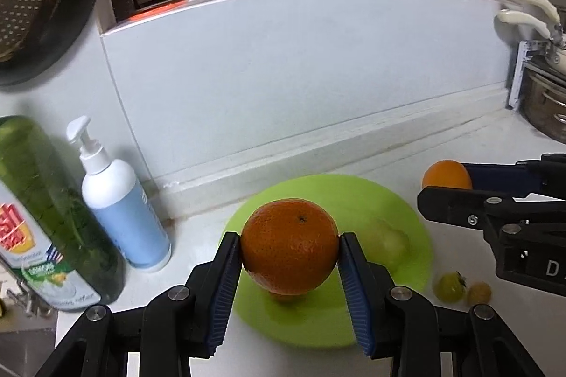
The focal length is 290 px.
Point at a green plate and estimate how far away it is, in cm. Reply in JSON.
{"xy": [317, 320], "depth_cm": 22.5}
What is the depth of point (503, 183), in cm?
13.3
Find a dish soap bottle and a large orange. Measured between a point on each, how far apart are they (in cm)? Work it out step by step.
Dish soap bottle: at (115, 196), depth ≈ 22.6 cm
Large orange: at (291, 238), depth ≈ 10.4 cm
Difference across the image ≈ 16.0 cm
Depth difference = 22.6 − 10.4 = 12.2 cm
Total distance = √(difference across the image² + depth difference²) = √(16.0² + 12.2²) = 20.1 cm
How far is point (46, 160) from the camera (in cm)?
19.2
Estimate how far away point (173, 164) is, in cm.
33.5
